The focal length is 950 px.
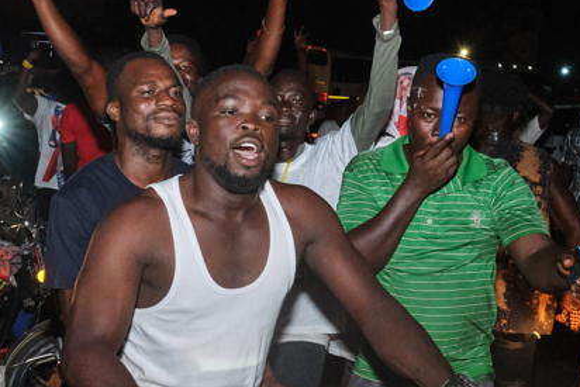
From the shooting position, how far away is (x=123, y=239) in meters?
2.65

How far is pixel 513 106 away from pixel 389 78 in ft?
4.12

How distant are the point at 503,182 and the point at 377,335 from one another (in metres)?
1.22

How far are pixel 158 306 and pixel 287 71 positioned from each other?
3.32 m

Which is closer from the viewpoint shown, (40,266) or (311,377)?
(311,377)

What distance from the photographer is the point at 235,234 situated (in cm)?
290

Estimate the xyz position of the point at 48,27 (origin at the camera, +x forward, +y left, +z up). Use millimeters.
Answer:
(4887, 1259, 868)

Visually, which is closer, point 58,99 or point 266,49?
point 266,49

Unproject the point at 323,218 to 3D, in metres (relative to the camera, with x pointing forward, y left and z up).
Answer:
(3.09, -0.10, -0.08)

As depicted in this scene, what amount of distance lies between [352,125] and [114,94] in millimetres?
1252

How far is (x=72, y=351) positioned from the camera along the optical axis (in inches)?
98.5

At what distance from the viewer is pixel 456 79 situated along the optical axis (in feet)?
12.1

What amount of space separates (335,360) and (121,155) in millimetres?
2556

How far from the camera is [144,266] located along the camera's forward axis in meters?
2.70

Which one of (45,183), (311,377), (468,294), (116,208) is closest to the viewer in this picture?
(116,208)

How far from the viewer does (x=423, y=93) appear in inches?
152

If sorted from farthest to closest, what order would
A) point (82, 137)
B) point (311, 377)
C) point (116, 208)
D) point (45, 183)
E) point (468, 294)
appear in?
point (45, 183), point (82, 137), point (311, 377), point (468, 294), point (116, 208)

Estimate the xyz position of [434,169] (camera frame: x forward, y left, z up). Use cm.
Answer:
(353, -52, 9)

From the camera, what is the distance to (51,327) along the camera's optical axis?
204 inches

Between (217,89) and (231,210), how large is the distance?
40cm

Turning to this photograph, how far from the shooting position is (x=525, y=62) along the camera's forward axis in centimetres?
3178

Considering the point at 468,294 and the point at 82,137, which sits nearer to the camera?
the point at 468,294

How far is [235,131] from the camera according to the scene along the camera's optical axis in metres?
2.92
